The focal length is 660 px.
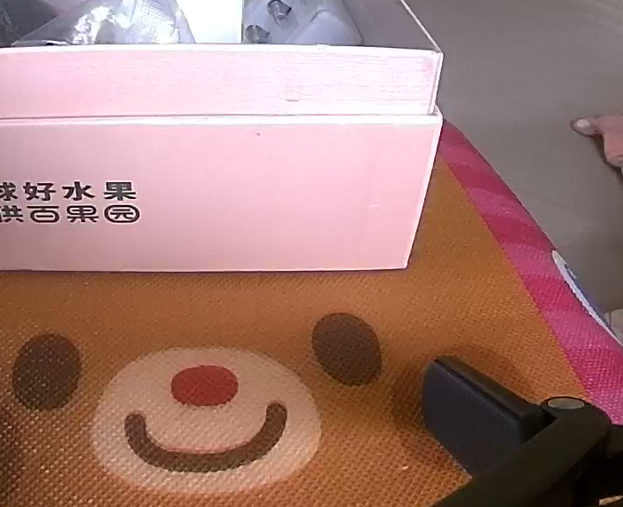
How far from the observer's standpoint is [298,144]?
6.23 inches

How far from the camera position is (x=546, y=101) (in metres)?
0.448

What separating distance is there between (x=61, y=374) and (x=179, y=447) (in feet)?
0.118

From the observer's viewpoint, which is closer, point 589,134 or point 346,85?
point 346,85

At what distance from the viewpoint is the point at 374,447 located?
5.86 inches

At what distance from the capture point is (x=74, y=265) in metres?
0.173

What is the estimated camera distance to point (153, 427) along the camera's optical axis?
145 millimetres

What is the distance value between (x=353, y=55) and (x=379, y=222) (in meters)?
0.049

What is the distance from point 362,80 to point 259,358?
0.235 ft

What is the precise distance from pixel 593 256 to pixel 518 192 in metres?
0.060

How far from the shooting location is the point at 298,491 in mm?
138

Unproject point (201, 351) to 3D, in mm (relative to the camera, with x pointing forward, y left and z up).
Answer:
(163, 27, -25)

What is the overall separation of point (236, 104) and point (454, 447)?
0.292 ft

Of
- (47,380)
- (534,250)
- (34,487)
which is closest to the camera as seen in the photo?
(34,487)

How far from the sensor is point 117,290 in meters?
0.175

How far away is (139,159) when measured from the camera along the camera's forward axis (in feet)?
0.506

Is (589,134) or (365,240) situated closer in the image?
(365,240)

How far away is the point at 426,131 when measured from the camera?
0.161m

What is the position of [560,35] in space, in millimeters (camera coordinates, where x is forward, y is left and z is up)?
(544, -229, 189)

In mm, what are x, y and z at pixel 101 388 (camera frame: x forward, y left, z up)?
(151, 49, -33)

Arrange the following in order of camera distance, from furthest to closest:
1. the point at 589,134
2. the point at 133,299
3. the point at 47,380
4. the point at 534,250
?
the point at 589,134 → the point at 534,250 → the point at 133,299 → the point at 47,380

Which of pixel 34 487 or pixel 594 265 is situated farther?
pixel 594 265
